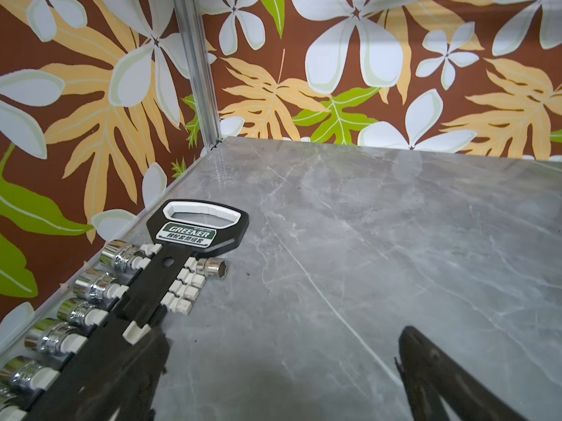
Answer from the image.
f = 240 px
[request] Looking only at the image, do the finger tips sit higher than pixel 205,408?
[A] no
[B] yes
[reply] B
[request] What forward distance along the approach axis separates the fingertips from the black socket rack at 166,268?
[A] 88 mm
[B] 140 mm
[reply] B
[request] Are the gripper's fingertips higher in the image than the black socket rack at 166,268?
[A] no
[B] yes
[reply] A
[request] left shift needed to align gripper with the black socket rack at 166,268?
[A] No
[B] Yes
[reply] B
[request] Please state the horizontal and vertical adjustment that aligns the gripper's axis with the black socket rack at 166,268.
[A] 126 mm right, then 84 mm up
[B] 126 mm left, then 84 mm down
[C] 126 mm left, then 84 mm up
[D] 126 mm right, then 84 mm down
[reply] B
